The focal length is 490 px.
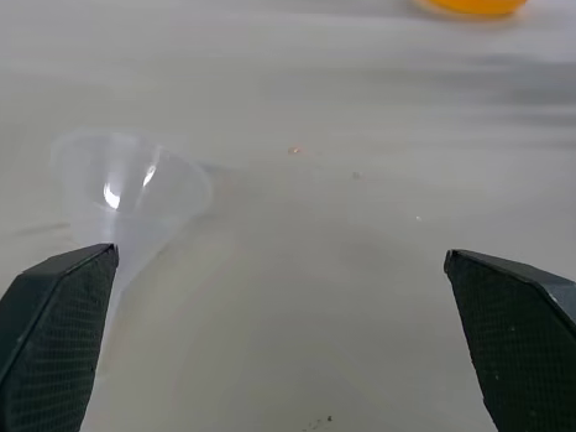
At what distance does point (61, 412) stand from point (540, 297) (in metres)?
0.072

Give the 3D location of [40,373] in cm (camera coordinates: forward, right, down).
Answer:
(6.2, -3.3, 2.1)

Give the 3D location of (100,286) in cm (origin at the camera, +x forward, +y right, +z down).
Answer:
(8.8, -3.5, 1.3)

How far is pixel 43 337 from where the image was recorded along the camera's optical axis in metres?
0.063

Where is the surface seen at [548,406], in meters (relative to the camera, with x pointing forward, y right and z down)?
(0.070, 0.037, 0.027)

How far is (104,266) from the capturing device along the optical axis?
9.1 cm

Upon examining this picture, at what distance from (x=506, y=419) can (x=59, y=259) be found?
0.262 ft

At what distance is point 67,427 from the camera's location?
0.069 meters

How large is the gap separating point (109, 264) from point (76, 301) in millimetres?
21

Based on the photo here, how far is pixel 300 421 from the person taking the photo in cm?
12.6

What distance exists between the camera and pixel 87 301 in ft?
0.262

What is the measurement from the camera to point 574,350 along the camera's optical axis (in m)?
0.067

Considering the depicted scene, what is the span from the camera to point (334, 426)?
123 mm

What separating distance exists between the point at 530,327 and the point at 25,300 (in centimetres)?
7.5

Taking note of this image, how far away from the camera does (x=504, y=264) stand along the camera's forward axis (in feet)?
0.296

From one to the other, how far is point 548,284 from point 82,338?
0.074 meters

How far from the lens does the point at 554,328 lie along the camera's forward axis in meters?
0.071
